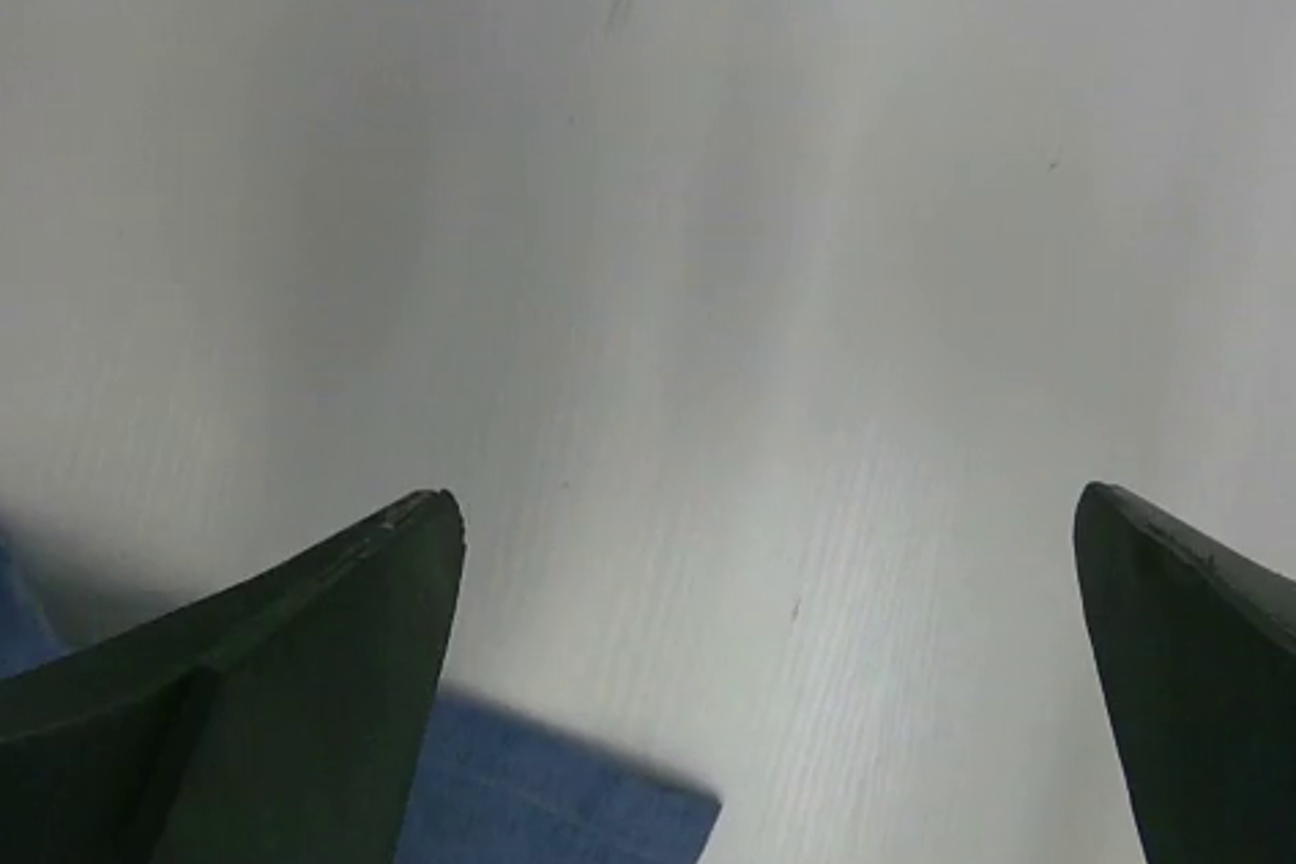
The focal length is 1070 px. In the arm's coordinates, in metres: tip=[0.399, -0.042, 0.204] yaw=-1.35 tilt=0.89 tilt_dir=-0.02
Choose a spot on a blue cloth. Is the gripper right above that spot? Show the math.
Blue cloth: at (545, 857)
Going straight down, the gripper lands at: (600, 425)
Gap right in the picture ≈ -0.018 m
Gap up in the picture ≈ -0.133 m
Picture right, in the arm's axes = (cos(yaw), sin(yaw)) = (cos(-1.35), sin(-1.35)) = (0.219, -0.976)
Picture up, in the arm's axes = (-sin(yaw), cos(yaw)) = (0.976, 0.219)
Move = gap right * picture right + gap up * picture up = -0.018 * (0.219, -0.976) + (-0.133) * (0.976, 0.219) = (-0.134, -0.012) m
Goal = tip + move = (0.399, -0.042) + (-0.134, -0.012) = (0.265, -0.054) m
Distance to move = sqrt((-0.134)^2 + (-0.012)^2) = 0.135 m
Lined up (within 0.02 m)? 0.135 >= 0.02, so no
